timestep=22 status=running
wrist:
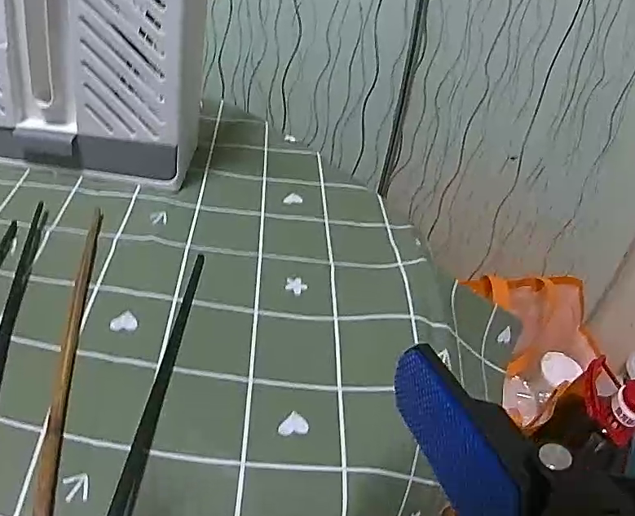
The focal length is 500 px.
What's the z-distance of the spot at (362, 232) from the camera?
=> 37.7cm from the camera.
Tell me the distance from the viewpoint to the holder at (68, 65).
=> Roughly 30.7cm from the viewpoint.
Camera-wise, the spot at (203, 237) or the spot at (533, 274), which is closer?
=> Closer: the spot at (203, 237)
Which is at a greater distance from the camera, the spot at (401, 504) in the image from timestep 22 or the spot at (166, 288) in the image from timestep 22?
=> The spot at (166, 288) in the image from timestep 22 lies farther out.
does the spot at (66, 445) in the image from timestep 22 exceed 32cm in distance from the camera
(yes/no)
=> no
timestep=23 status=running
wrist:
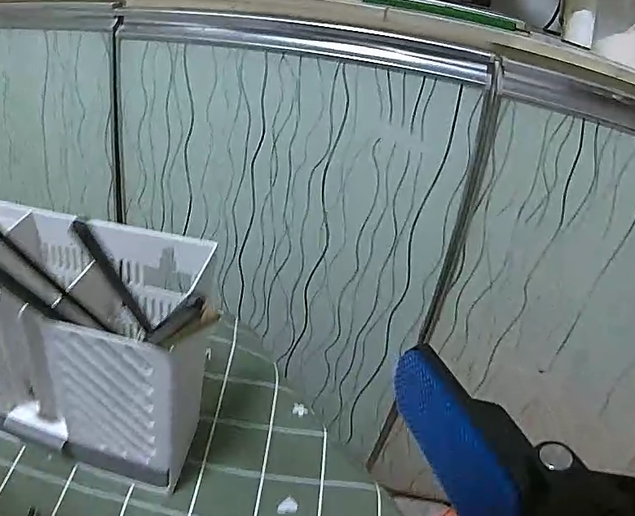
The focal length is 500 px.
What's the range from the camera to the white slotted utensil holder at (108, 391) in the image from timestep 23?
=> Maybe 28.0cm.
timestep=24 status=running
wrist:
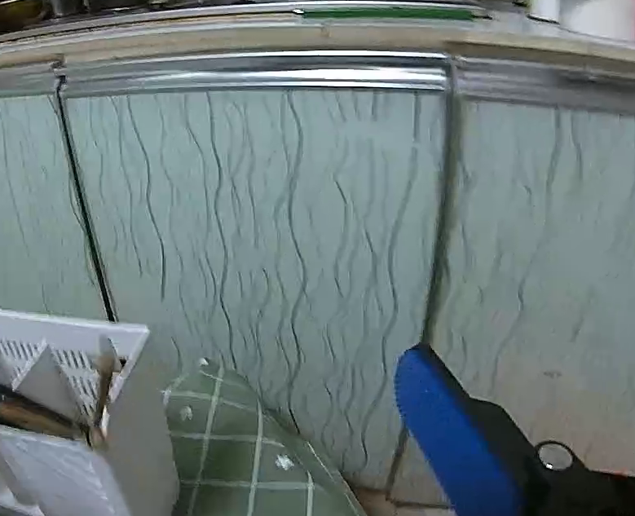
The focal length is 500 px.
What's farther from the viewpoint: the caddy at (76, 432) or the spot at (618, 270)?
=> I think the spot at (618, 270).
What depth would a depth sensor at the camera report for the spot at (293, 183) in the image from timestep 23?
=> 58.7cm from the camera.
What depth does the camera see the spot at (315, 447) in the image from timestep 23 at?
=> Roughly 41.3cm.
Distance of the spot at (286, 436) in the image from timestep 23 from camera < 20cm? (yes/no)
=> no
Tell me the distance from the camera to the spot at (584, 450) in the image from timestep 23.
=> I'd say 65.6cm.
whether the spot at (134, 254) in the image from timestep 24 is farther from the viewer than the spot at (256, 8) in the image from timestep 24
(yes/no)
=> yes
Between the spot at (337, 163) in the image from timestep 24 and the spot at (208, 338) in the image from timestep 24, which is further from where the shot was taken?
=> I'd go with the spot at (208, 338) in the image from timestep 24.
